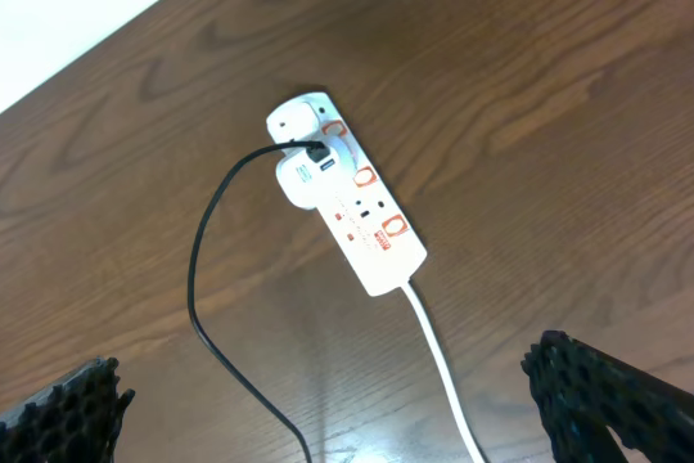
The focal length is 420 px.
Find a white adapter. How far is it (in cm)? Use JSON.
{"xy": [333, 184], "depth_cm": 36.8}
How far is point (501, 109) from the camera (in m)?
0.402
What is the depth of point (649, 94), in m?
0.378
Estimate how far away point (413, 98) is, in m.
0.419
